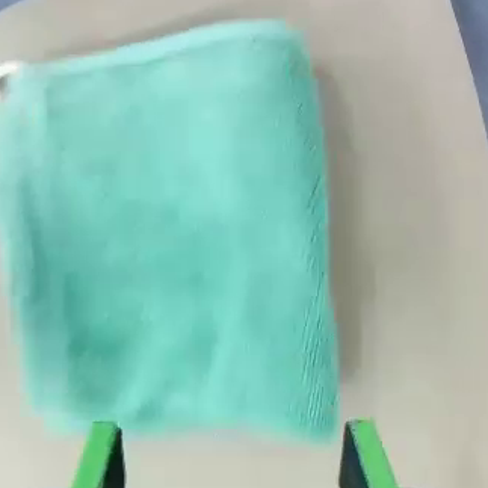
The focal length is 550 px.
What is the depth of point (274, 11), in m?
0.223
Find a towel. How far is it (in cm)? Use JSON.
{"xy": [168, 221], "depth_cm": 22.7}
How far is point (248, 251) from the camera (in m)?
0.220
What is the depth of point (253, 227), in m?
0.217
